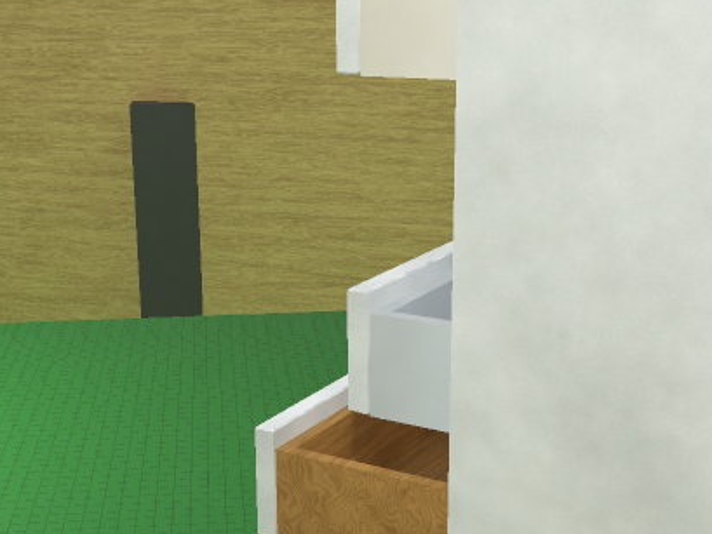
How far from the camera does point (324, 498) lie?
0.661 m

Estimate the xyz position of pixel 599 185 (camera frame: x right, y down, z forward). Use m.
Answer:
(0.101, -0.034, 0.517)

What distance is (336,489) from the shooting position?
2.150ft

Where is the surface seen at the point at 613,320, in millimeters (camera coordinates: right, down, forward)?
(109, 23, 526)

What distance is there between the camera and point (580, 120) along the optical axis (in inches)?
20.26

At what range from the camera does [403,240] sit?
2.680 metres

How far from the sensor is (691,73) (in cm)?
48.8

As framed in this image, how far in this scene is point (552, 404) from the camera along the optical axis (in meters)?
0.549

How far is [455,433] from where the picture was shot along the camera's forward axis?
578 millimetres

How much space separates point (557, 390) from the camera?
546mm

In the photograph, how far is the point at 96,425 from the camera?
3.718 feet
